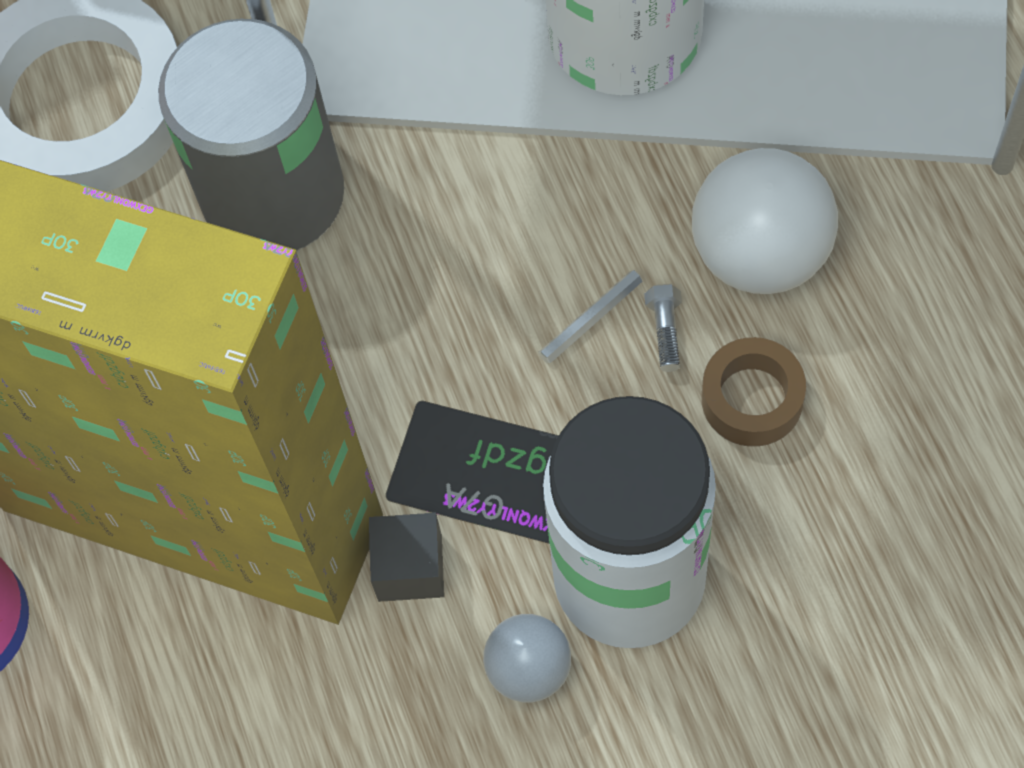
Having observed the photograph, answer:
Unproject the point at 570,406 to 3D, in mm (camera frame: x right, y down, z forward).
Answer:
(28, 11, 990)

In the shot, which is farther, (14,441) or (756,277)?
(756,277)

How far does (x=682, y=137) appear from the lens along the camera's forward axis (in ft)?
3.406

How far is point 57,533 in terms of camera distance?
97.8cm

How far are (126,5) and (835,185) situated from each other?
1.247 ft

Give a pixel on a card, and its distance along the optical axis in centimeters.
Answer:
(474, 470), 97.9 centimeters

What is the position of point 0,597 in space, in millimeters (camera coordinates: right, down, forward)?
(-230, 96, 918)

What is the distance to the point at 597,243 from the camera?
1.024 m

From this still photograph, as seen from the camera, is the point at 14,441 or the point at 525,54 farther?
the point at 525,54

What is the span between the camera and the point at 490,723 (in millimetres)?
930

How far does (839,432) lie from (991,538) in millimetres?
87

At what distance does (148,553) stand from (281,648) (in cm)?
7.7

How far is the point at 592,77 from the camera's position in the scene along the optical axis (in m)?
1.034

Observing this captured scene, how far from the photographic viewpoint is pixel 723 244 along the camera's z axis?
3.153ft

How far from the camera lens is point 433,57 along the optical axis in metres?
1.065

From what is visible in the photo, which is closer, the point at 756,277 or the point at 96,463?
the point at 96,463

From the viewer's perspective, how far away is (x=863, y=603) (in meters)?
0.943

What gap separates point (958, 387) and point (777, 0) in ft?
0.762
